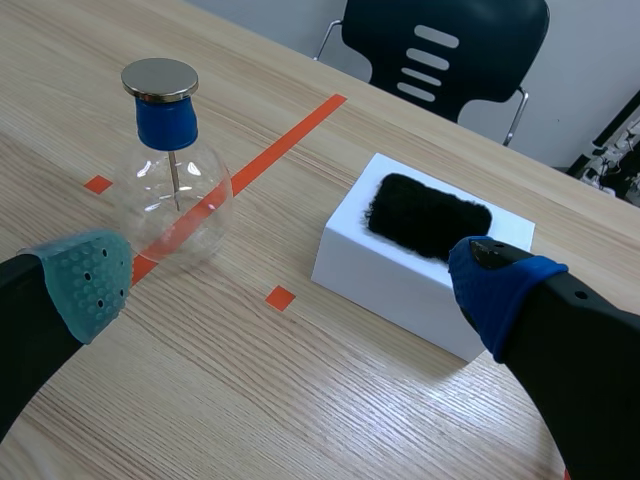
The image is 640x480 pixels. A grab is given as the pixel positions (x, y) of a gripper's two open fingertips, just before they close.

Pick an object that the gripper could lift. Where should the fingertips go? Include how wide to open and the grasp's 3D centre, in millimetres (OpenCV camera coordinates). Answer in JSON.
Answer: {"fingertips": [[113, 131], [218, 124]], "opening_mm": 67, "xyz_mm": [-107, -74, 263]}

